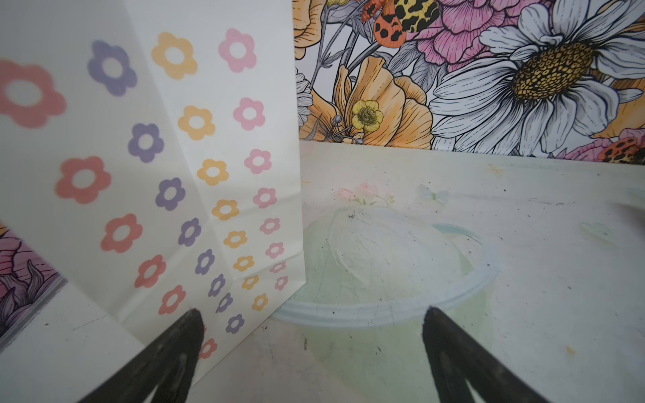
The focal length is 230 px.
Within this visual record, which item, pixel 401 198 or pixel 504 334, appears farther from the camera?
pixel 401 198

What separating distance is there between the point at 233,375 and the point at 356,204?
0.699 feet

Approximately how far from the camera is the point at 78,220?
0.233 feet

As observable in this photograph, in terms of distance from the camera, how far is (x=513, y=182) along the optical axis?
0.36 m

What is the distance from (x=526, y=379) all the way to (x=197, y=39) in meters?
0.29

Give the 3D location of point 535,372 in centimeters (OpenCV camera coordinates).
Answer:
(16.9, 12.8, 17.3)

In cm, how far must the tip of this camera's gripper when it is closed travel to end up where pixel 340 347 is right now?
11.1

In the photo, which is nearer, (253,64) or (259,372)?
(253,64)

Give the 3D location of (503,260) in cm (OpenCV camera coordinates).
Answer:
(20.8, 6.8, 24.8)

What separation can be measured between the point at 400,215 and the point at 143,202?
27.4 cm

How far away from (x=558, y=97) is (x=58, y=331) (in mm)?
700

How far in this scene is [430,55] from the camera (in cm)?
36.1

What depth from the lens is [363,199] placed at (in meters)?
0.31

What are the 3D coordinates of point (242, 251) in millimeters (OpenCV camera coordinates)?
(-46, 34, 144)

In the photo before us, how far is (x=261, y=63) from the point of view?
96 mm

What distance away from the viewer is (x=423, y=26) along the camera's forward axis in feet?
1.11

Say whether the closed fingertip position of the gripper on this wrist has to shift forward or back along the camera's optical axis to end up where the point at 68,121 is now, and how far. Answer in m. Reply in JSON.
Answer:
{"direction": "back", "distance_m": 0.031}

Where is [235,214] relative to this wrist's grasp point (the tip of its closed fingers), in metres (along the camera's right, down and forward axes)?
(-0.043, -0.040, 0.032)

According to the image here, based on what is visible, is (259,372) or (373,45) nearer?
(259,372)

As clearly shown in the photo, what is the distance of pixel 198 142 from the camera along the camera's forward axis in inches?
3.84

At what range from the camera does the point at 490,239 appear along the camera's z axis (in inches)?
10.62

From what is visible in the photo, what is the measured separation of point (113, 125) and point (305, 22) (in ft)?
1.19

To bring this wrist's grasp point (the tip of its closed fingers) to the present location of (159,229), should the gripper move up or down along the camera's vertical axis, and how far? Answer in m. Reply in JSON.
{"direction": "up", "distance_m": 0.037}

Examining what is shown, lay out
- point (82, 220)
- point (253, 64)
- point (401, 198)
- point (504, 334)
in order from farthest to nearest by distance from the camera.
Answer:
1. point (401, 198)
2. point (504, 334)
3. point (253, 64)
4. point (82, 220)

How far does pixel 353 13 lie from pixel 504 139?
35.7cm

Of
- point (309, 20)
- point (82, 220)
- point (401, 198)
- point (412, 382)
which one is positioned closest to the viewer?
point (82, 220)

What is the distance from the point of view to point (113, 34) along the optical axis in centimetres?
6.6
